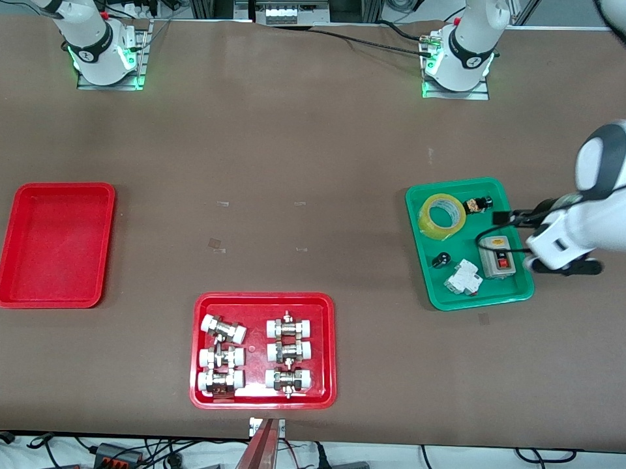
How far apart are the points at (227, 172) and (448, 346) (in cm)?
72.1
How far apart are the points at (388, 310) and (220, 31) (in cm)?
97.5
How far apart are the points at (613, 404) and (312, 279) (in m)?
0.749
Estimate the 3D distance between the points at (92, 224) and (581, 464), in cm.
129.6
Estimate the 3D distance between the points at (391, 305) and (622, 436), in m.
0.579
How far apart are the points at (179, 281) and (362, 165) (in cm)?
58.5
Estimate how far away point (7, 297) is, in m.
1.060
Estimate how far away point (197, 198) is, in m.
1.154
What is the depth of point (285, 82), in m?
1.262
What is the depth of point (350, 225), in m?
1.126
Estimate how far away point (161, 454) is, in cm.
94.3
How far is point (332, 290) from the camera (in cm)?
107.4
